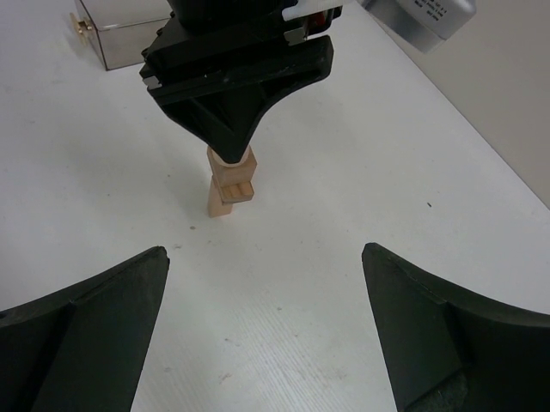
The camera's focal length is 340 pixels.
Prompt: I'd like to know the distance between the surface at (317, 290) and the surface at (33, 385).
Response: approx. 33.4 cm

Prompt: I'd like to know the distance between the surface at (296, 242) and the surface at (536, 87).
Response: approx. 40.7 cm

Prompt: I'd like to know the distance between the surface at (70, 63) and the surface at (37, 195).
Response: approx. 18.7 cm

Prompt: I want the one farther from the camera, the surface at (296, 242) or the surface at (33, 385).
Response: the surface at (296, 242)

